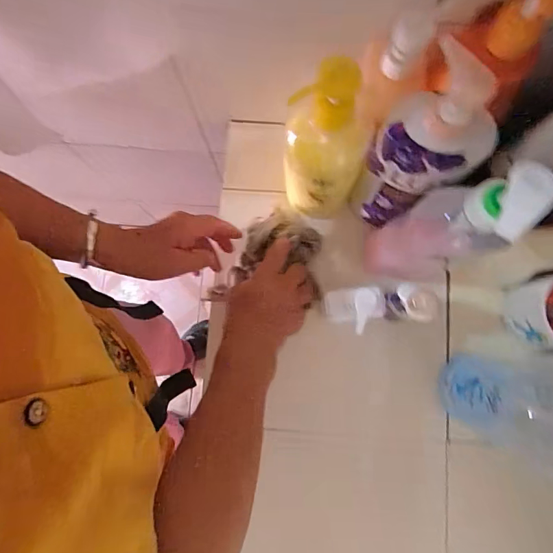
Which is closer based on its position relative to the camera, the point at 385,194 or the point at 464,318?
the point at 385,194

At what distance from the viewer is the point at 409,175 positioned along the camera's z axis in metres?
0.357

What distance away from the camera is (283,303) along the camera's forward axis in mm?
439

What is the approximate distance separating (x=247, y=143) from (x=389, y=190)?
0.881 feet

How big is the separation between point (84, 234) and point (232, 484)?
0.270 m

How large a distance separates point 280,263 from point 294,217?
104 millimetres

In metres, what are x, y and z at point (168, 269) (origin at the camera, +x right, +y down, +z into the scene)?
(-0.113, -0.008, 0.432)

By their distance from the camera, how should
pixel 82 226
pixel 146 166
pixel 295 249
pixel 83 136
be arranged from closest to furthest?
pixel 82 226 → pixel 295 249 → pixel 83 136 → pixel 146 166

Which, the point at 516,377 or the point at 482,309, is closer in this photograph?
the point at 516,377

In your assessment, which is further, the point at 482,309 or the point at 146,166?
the point at 146,166

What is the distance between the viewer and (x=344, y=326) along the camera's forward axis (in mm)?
573

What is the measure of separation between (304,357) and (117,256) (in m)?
0.283

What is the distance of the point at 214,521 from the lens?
0.339 m

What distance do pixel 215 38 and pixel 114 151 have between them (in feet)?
1.227

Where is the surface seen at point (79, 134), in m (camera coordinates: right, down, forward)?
(-0.317, -0.231, 0.651)

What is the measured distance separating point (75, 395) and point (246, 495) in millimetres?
183

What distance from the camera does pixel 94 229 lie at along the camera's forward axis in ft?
1.336

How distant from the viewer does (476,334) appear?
1.680 feet

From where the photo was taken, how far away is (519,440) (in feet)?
1.493

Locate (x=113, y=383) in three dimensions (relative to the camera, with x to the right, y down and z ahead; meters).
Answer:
(-0.106, 0.069, 0.273)

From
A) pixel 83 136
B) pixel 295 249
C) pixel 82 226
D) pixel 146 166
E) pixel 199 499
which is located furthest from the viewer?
pixel 146 166

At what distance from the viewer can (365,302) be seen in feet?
1.231

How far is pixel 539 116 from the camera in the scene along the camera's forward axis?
0.332 meters
